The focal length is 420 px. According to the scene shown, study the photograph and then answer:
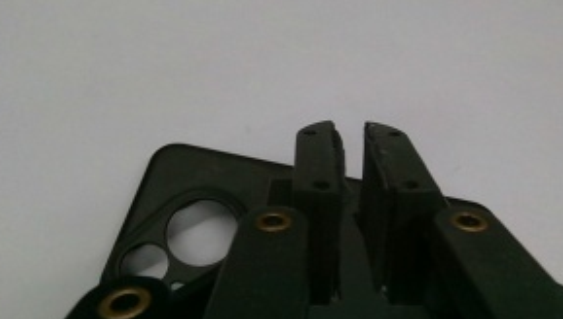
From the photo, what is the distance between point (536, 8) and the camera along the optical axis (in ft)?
0.96

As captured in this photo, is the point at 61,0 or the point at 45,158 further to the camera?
the point at 61,0

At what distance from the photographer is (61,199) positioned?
0.19m

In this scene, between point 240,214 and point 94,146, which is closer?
point 240,214

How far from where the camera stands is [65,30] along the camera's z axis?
0.24 m

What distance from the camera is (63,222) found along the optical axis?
0.19 meters

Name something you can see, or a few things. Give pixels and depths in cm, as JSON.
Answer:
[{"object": "case", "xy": [201, 176], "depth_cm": 19.3}]

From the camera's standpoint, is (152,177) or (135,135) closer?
(152,177)

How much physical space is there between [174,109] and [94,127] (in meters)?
0.04

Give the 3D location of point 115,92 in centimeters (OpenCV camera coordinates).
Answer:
(-8.4, -3.4, 22.5)

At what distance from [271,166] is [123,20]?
13.1cm

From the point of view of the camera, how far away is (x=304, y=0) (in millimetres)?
275

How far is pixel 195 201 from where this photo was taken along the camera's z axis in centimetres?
18.7

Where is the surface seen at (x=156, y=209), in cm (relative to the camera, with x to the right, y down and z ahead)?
(-5.2, 2.1, 18.3)

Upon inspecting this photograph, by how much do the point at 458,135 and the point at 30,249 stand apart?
0.21m

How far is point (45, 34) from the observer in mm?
242

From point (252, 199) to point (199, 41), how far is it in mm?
110

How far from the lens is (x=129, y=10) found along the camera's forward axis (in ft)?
0.84
